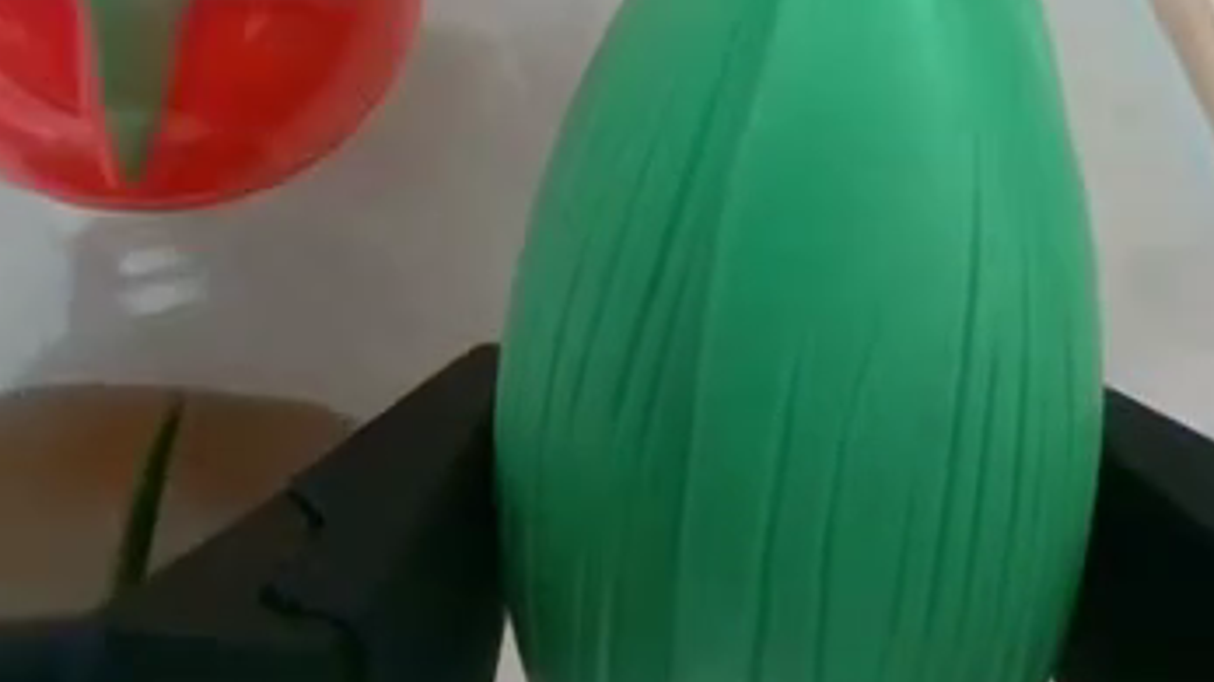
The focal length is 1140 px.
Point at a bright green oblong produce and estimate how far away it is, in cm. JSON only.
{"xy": [799, 431], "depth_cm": 6.7}
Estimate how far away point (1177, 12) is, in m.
0.17
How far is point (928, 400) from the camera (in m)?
0.07
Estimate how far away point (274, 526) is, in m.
0.07
